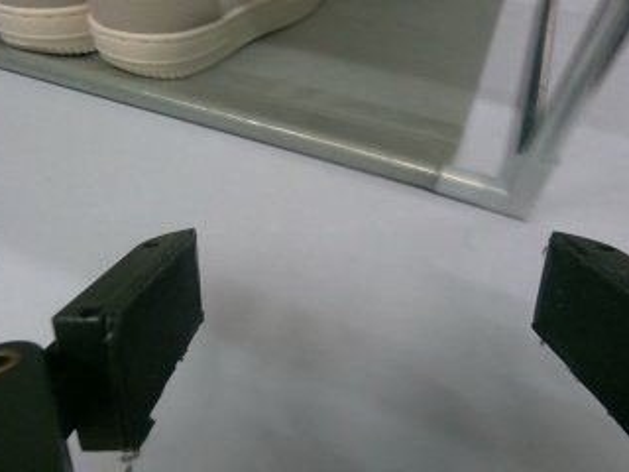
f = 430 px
Q1. please estimate depth for the rack post located at (571, 97)
[1] 12 cm [2] 6 cm
A1. [1]

Q2. distance from camera to point (242, 353)?
[1] 6 cm [2] 9 cm [3] 12 cm
A2. [3]

Q3. Point (209, 73) vs point (394, 337): how much deeper into the scene is the first?
[1] 15 cm [2] 45 cm [3] 9 cm [4] 26 cm
A3. [3]

Q4. Give me the depth of point (590, 195).
[1] 27 cm [2] 17 cm [3] 71 cm [4] 44 cm
A4. [2]

Q5. Point (128, 213) — depth?
[1] 16 cm [2] 10 cm
A5. [1]

